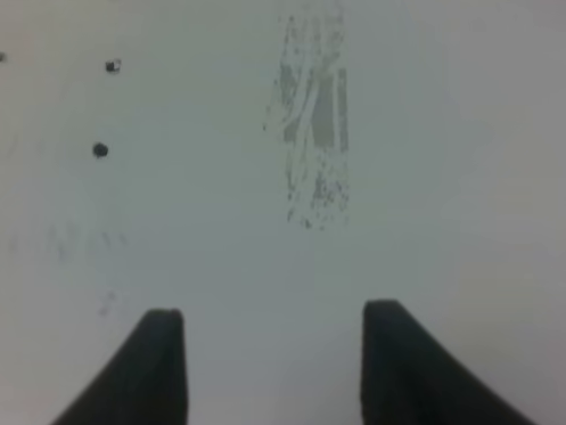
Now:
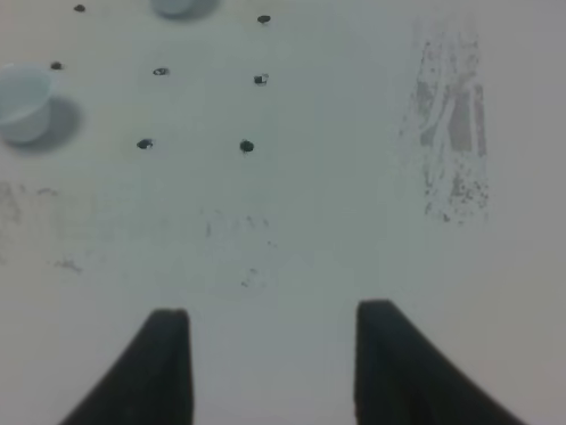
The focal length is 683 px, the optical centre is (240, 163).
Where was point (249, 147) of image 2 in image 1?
[103, 151]
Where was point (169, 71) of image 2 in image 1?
[6, 57]
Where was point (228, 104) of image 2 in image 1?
[77, 97]
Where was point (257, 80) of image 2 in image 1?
[109, 67]
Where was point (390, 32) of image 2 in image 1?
[251, 4]
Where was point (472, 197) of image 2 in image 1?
[333, 199]
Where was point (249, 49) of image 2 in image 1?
[99, 27]
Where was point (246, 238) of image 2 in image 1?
[103, 262]
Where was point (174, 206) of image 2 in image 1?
[21, 229]
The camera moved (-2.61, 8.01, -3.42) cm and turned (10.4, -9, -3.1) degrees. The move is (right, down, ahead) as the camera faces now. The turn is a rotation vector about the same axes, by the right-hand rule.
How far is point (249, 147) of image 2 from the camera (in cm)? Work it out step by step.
Same point in image 1: (103, 151)
Lens distortion: small
Corrected for the turn = (103, 151) rotated by (-10.4, 9, 3.1) degrees = (209, 271)
Parallax in y = 271 - 147 = 124 px
Pixels from centre = 271 - 163 = 108 px
Depth = (focal length × move down - pixels from centre × move ahead) / parallax = (683 × 8.01 - 108 × (-3.42)) / 124 = (5470.83 - (-369.36)) / 124 = 5840.19 / 124 = 47.1 cm
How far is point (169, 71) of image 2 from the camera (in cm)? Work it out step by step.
Same point in image 1: (6, 57)
Lens distortion: small
Corrected for the turn = (6, 57) rotated by (-10.4, 9, 3.1) degrees = (125, 175)
Parallax in y = 175 - 71 = 104 px
Pixels from centre = 175 - 163 = 12 px
Depth = (focal length × move down - pixels from centre × move ahead) / parallax = (683 × 8.01 - 12 × (-3.42)) / 104 = (5470.83 - (-41.04)) / 104 = 5511.87 / 104 = 53.0 cm
